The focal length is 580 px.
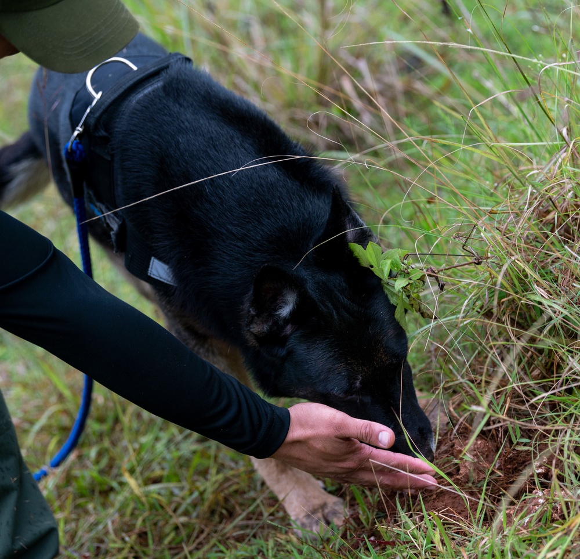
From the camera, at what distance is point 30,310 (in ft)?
5.26

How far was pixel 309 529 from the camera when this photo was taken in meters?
2.65

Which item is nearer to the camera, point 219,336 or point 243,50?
point 219,336

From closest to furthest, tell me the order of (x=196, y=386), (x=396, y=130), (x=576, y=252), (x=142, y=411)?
(x=196, y=386) < (x=576, y=252) < (x=142, y=411) < (x=396, y=130)

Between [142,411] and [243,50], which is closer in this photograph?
[142,411]

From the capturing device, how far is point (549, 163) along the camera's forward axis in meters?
2.28

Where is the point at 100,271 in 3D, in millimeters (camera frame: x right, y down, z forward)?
(-1659, -66, 5027)

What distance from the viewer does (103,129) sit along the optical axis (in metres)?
2.60

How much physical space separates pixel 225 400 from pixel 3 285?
0.71 metres

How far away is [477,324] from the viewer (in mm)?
2270

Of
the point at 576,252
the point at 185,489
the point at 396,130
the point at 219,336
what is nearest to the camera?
the point at 576,252

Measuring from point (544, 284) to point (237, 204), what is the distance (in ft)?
3.87

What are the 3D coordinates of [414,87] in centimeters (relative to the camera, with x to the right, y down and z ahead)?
(101, -155, 466)

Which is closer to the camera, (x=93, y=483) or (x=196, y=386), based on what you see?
(x=196, y=386)

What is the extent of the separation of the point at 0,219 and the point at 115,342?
1.56ft

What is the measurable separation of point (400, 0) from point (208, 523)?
4526 mm

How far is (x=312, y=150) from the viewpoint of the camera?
2730mm

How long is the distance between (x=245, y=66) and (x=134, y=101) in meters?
2.68

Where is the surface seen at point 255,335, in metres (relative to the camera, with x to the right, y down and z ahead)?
(-0.13, 0.22, 2.24)

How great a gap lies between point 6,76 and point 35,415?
17.4 feet

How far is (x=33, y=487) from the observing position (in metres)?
2.38

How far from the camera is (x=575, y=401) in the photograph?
1972 mm

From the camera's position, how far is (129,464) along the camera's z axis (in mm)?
3287
